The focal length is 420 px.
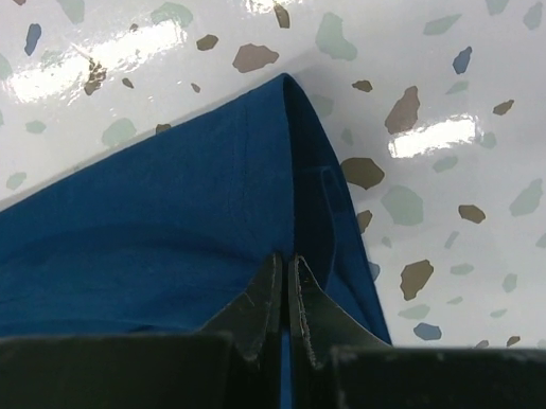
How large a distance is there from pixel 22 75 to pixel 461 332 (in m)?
0.27

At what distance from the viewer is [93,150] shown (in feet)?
0.73

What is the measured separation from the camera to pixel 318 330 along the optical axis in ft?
0.26

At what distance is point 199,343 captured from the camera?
1.33 inches

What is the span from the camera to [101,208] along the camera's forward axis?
0.23 metres

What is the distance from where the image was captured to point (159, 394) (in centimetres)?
3.1

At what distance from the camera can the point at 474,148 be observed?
0.19 m

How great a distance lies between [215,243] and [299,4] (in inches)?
4.76

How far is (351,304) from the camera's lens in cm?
22.4

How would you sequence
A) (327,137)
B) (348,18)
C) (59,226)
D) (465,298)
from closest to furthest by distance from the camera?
1. (348,18)
2. (327,137)
3. (465,298)
4. (59,226)

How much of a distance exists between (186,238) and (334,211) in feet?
0.26

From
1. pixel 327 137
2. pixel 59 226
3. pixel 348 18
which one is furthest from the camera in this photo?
pixel 59 226

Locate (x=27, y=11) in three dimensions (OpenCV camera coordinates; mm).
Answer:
(-116, -91, 202)

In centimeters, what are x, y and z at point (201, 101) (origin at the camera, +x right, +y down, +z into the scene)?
(-3.4, -5.0, 20.3)

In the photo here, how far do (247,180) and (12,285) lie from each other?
165 mm

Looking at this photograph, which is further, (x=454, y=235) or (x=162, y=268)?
(x=162, y=268)

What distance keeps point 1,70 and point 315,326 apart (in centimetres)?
21.8

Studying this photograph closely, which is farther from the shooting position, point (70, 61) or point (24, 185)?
point (24, 185)

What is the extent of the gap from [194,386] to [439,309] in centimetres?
22.1

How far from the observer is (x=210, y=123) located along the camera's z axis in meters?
0.20

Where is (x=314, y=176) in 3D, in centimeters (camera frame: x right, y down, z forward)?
(2.0, -1.4, 20.3)

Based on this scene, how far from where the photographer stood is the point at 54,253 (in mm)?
244

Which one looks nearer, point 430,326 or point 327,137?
point 327,137
